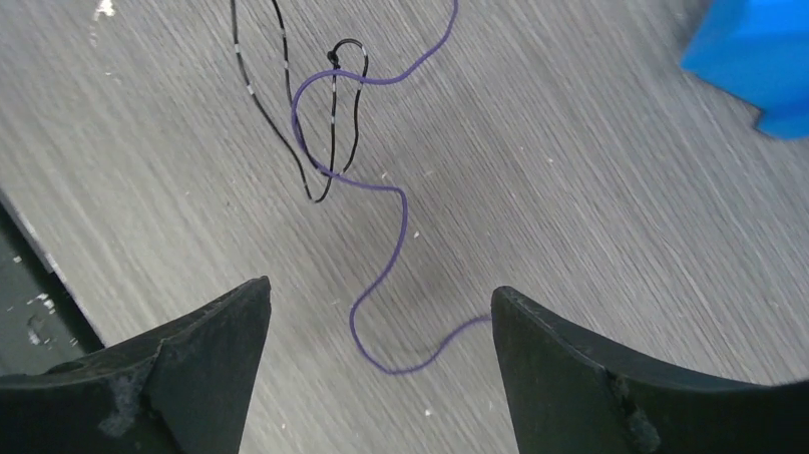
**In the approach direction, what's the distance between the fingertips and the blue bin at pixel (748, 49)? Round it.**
0.08 m

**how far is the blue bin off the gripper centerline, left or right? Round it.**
right: 0.14 m

